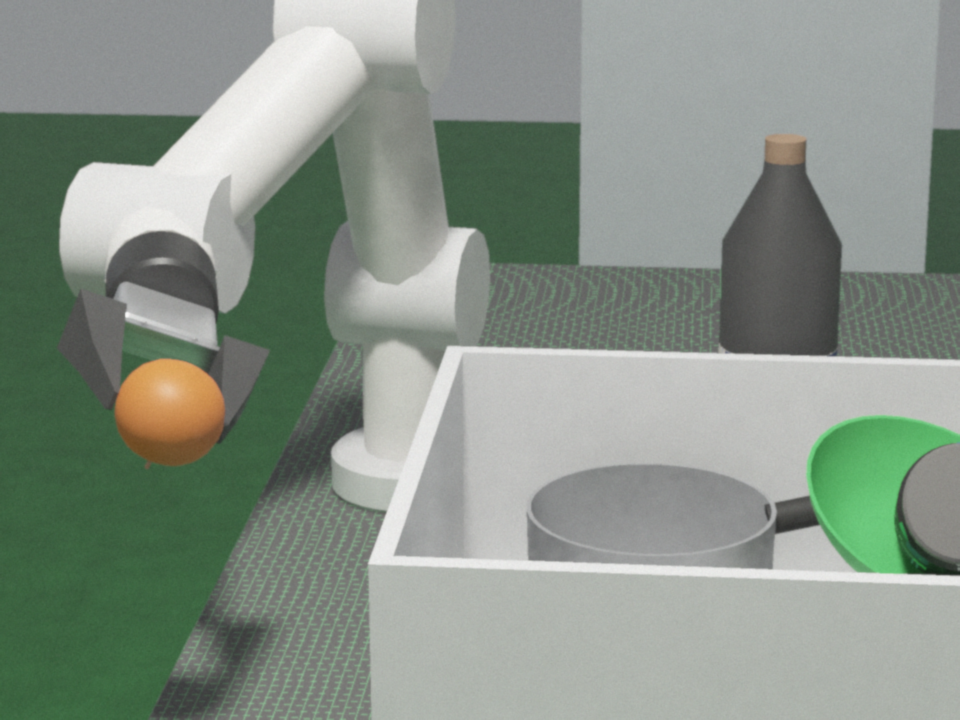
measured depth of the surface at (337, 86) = 1.67 m
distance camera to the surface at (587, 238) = 3.66 m
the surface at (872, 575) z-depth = 1.32 m
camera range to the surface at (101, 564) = 3.39 m
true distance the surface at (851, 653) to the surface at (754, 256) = 0.45 m
